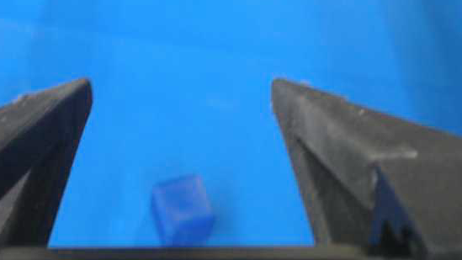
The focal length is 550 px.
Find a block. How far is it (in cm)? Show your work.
Pixel: (182, 210)
Edges: (155, 221), (210, 204)
Apparent span = √((210 − 155)² + (221 − 204)²) = 58 px
Real span ≈ 4.5 cm
Distance from the camera = focal length × real span ÷ apparent span = 550 × 4.5 ÷ 58 = 42.7 cm
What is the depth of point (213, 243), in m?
0.435
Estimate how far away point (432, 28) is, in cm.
62.6
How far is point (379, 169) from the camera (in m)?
0.090
